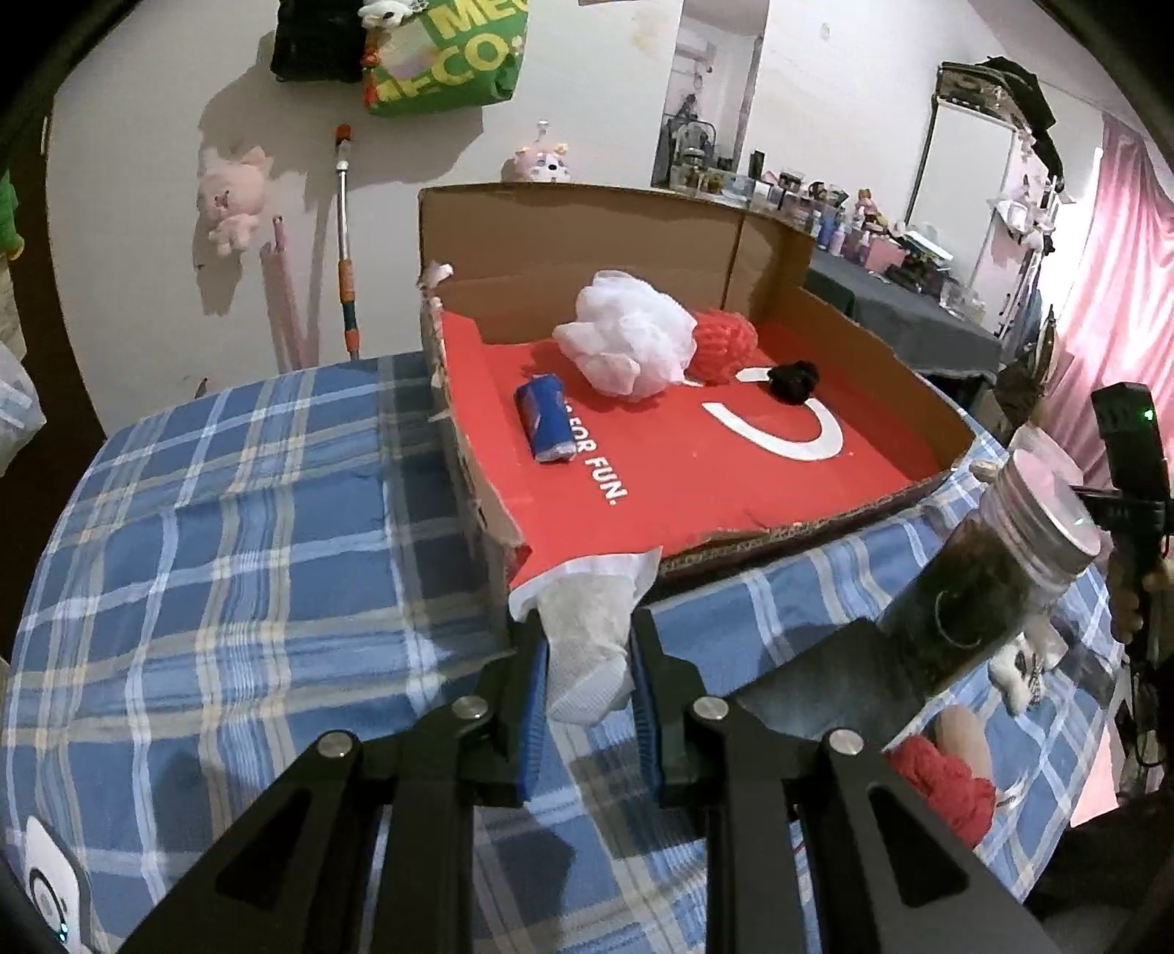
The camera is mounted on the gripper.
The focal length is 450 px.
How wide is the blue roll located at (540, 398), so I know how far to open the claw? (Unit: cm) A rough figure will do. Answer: 3 centimeters
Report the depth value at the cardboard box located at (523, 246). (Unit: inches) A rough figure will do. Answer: 12 inches
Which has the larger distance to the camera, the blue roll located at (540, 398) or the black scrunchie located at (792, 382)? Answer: the black scrunchie
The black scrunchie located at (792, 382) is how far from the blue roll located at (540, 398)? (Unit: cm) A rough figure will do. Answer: 22 centimeters
